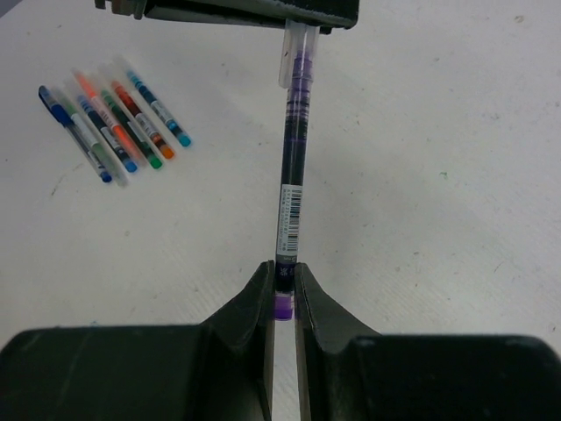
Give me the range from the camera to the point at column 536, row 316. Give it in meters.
0.239 m
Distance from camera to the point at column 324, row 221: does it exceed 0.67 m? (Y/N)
N
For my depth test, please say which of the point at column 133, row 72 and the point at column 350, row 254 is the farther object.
the point at column 133, row 72
